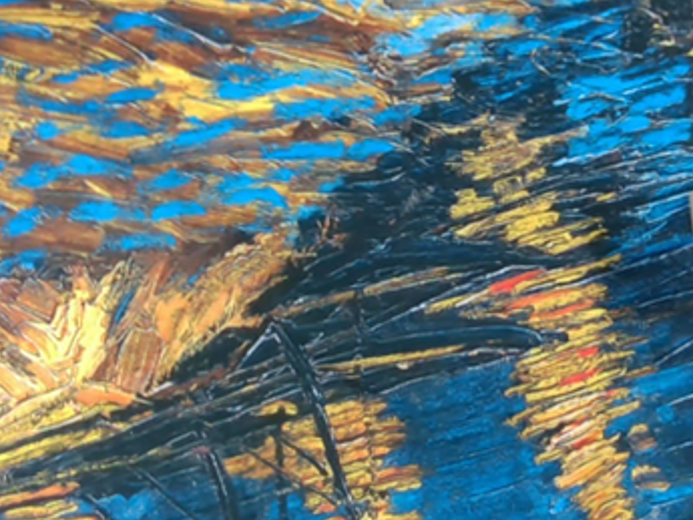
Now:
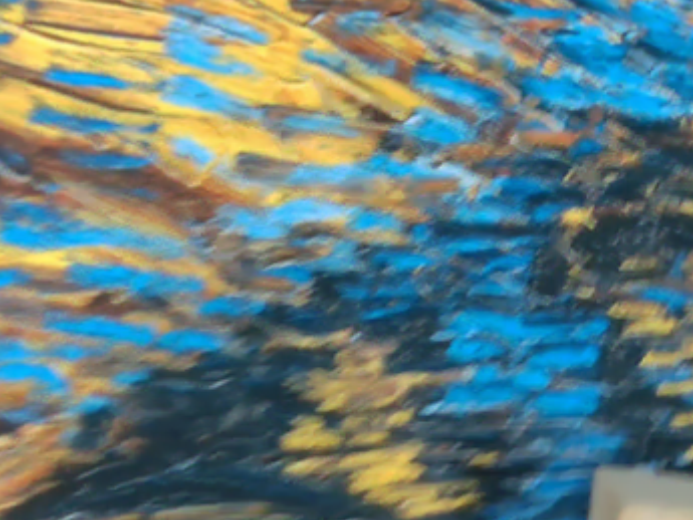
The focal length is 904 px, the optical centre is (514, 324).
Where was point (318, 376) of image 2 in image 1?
[472, 158]
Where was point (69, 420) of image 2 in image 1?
[290, 227]
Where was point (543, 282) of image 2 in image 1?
[636, 50]
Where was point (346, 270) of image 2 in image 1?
[480, 70]
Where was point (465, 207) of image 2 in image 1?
[563, 3]
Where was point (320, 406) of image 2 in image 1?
[478, 181]
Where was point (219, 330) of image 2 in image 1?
[392, 135]
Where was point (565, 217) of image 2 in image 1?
out of view
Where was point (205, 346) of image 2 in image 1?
[383, 150]
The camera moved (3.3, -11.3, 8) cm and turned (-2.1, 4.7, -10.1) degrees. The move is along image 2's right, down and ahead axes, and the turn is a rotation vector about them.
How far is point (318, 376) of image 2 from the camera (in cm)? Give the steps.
Same point in image 1: (472, 158)
Lens distortion: small
Without the rotation = (472, 158) rotated by (2.1, -4.7, 10.1) degrees = (430, 111)
Shift in y = 111 − 376 = -265 px
Pixels from centre = 111 − 324 = -213 px
Depth = (focal length × move down − pixels from centre × move ahead) / shift = (904 × (-11.3) − (-213) × 8) / (-265) = (-10215.2 − (-1704)) / (-265) = -8511.2 / (-265) = 32.1 cm
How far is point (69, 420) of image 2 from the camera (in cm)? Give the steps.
Same point in image 1: (290, 227)
Lens distortion: small
Without the rotation = (290, 227) rotated by (2.1, -4.7, 10.1) degrees = (233, 145)
Shift in y = 145 − 420 = -275 px
Pixels from centre = 145 − 324 = -179 px
Depth = (focal length × move down − pixels from centre × move ahead) / shift = (904 × (-11.3) − (-179) × 8) / (-275) = (-10215.2 − (-1432)) / (-275) = -8783.2 / (-275) = 31.9 cm
